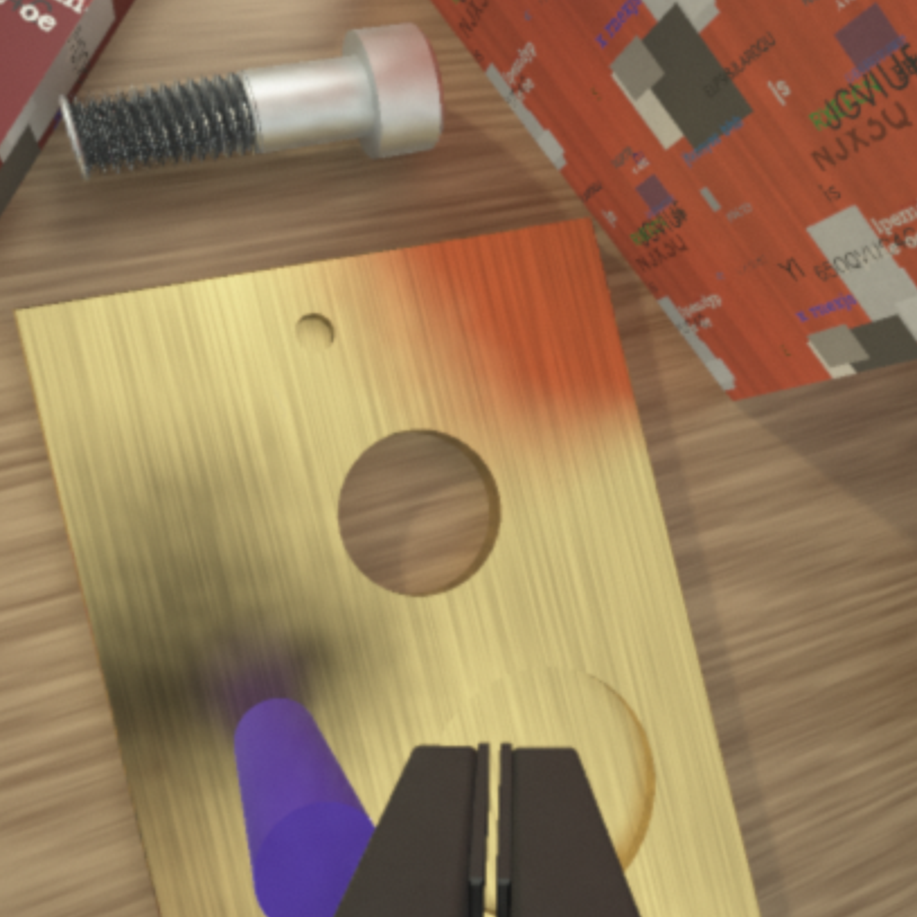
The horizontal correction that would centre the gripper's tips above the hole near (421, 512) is 31 mm.
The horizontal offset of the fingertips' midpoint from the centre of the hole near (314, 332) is 65 mm.
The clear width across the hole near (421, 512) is 34 mm.
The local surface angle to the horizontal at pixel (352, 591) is 0°.
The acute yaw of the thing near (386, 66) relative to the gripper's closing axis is 18°.
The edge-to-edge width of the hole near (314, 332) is 8 mm.
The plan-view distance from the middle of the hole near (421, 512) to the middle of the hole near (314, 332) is 42 mm.
